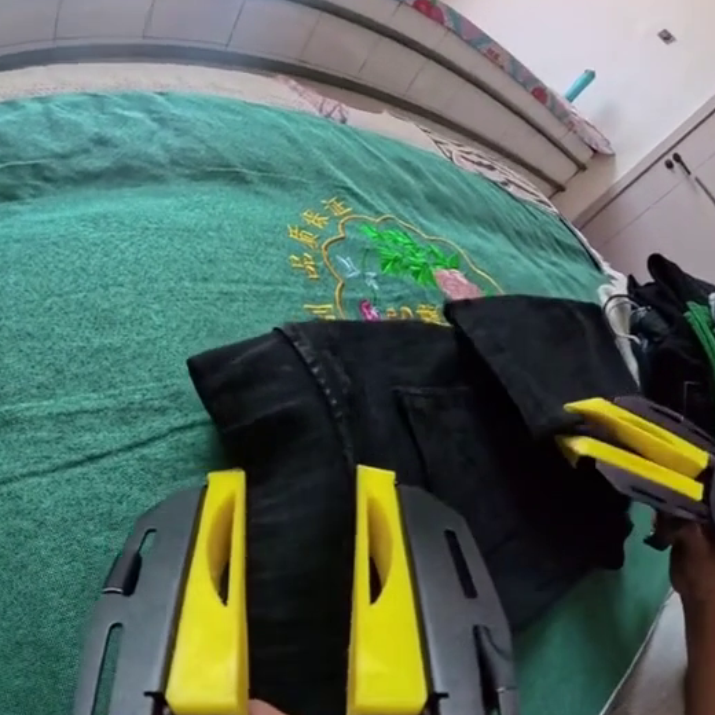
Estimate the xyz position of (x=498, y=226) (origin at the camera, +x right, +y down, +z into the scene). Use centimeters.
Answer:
(29.3, -28.6, 79.5)

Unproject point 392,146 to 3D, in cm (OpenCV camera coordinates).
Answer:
(7.5, -41.2, 72.1)

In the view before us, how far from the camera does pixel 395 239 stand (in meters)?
0.519

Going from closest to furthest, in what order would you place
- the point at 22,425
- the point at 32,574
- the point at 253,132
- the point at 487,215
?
the point at 32,574
the point at 22,425
the point at 253,132
the point at 487,215

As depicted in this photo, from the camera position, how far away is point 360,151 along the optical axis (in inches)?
24.59

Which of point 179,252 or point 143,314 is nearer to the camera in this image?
point 143,314

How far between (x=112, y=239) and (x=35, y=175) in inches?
6.13

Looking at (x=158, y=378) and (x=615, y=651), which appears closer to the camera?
(x=158, y=378)

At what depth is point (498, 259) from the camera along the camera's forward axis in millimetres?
677

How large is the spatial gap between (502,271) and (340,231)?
321 millimetres

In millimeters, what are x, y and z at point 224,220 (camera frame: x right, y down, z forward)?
(-129, -147, 384)

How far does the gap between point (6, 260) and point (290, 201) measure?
31.7cm

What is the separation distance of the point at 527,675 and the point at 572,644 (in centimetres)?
8.5

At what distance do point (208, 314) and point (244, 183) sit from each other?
23.2 cm

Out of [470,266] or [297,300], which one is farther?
[470,266]

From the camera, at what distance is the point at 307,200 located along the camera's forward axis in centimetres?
48.3

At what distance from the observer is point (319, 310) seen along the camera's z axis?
0.369m

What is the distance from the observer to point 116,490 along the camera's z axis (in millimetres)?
183

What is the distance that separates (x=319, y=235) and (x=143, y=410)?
294mm

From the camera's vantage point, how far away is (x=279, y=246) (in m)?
0.396

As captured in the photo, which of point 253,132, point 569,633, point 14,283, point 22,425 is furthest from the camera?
point 253,132

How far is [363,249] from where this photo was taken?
1.534 ft

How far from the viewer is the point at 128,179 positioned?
0.365 meters
